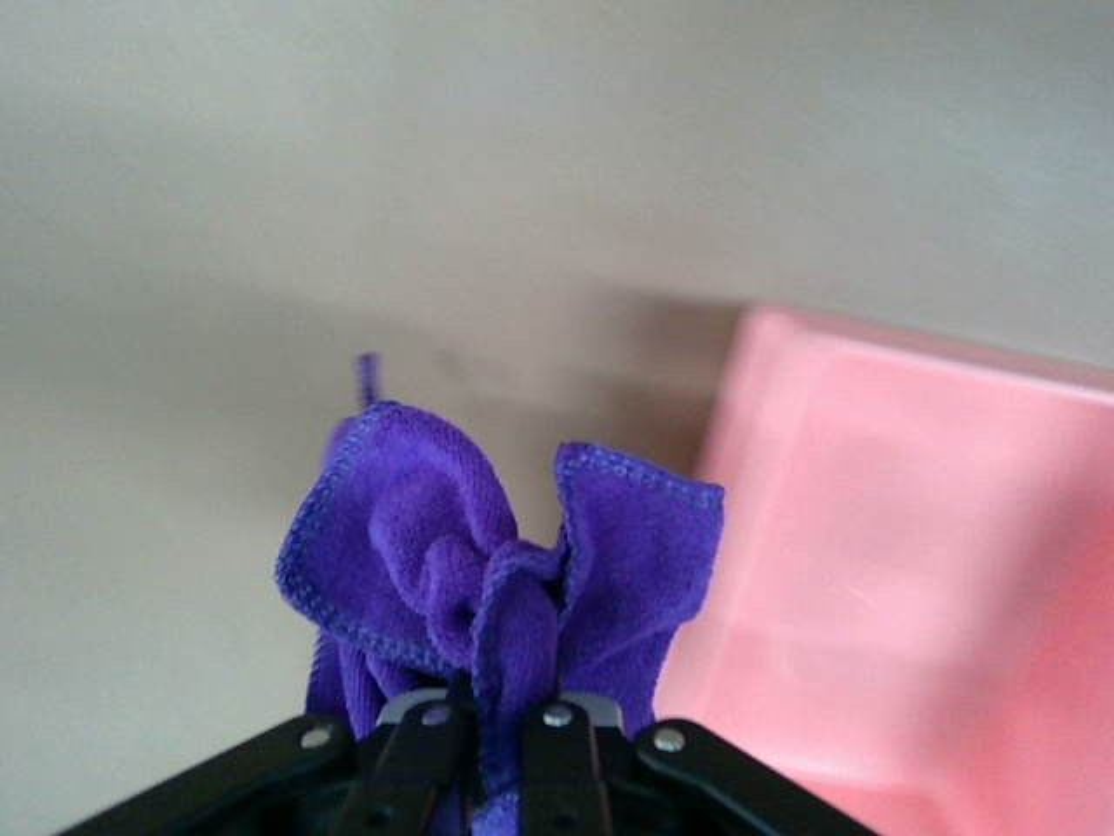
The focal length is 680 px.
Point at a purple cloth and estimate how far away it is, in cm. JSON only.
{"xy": [404, 558], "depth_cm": 14.4}
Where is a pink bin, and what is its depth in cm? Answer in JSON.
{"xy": [899, 643], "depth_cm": 40.7}
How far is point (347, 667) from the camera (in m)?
0.16
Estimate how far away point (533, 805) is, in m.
0.09
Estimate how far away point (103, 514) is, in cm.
38.5
